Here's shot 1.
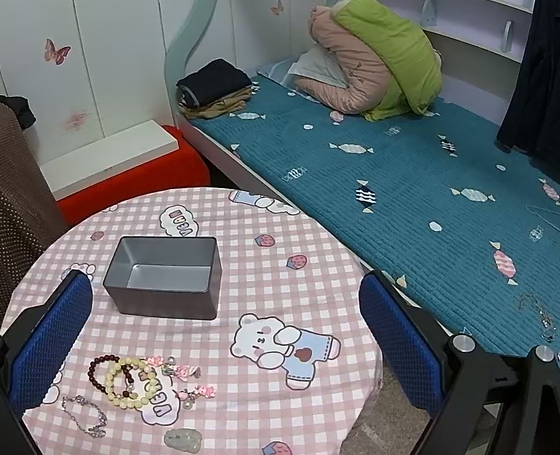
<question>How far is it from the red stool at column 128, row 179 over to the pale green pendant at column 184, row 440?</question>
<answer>1.17 metres</answer>
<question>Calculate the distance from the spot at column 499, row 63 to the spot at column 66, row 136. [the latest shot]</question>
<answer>2.14 metres</answer>
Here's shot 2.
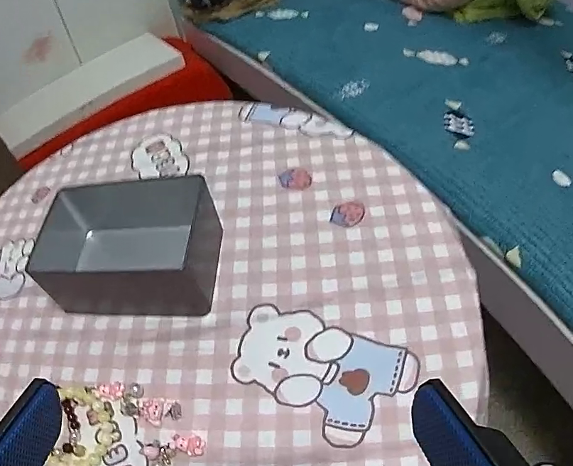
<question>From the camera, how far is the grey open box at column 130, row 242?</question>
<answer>0.40 metres</answer>
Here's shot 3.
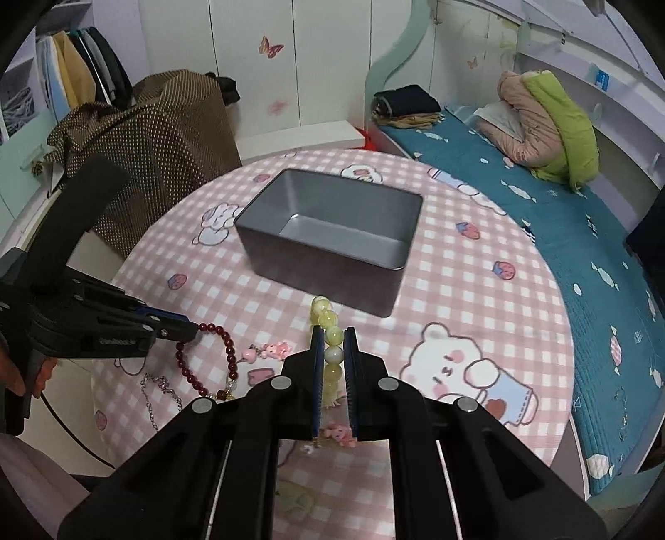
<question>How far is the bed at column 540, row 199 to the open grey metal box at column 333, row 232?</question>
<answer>1.03 metres</answer>
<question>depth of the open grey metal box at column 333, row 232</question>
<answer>0.28 metres</answer>
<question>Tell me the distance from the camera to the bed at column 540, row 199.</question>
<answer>0.77 metres</answer>
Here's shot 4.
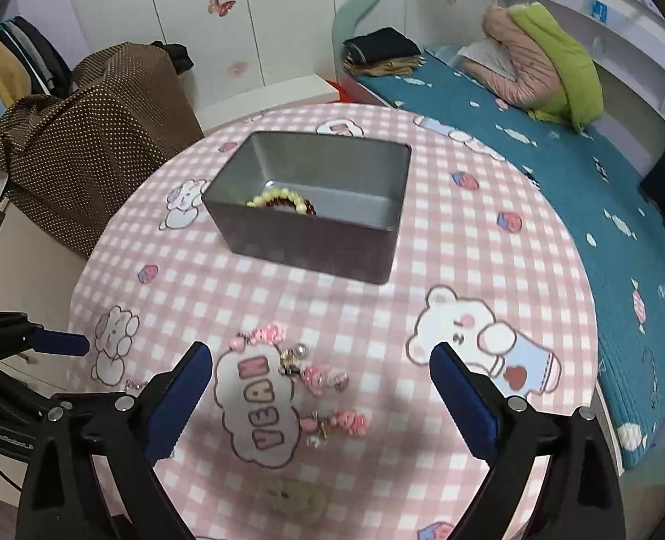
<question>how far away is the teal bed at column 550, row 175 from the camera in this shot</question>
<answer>0.67 metres</answer>
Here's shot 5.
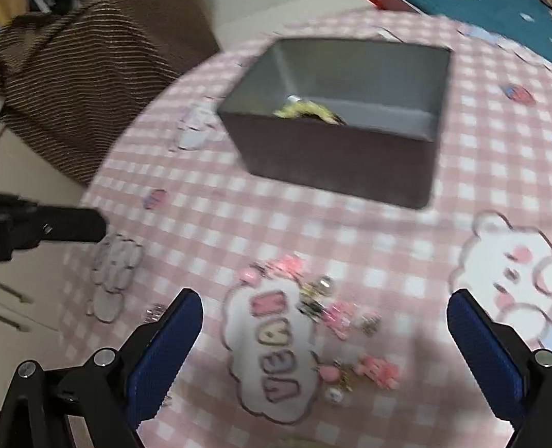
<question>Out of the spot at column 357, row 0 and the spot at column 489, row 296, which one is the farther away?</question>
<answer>the spot at column 357, row 0</answer>
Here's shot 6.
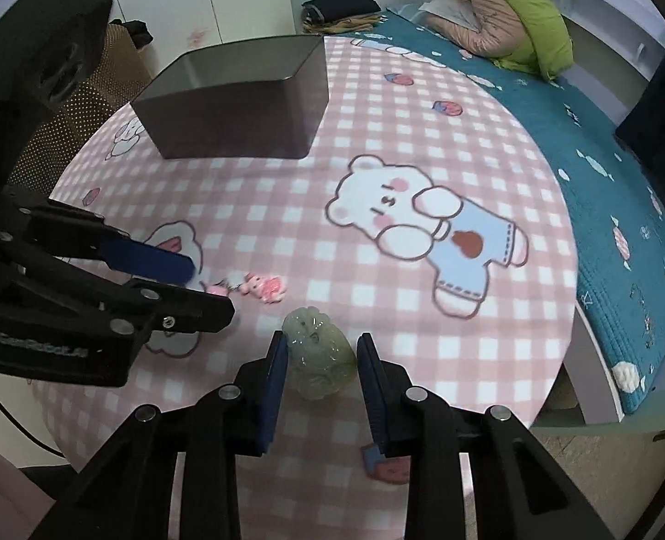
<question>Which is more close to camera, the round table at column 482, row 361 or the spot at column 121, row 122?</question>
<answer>the round table at column 482, row 361</answer>
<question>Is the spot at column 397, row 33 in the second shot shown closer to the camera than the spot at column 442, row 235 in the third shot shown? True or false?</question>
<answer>false</answer>
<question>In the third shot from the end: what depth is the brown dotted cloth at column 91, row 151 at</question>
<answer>0.44 metres</answer>
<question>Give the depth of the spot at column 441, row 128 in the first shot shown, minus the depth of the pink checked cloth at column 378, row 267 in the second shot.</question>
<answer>1.01 metres</answer>
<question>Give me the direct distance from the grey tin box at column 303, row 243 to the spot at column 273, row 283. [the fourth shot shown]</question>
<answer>0.05 metres</answer>
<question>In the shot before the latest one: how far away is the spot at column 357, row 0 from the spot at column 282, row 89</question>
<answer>1.08 metres</answer>
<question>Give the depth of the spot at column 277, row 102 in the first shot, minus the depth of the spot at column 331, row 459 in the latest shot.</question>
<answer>1.42 metres</answer>
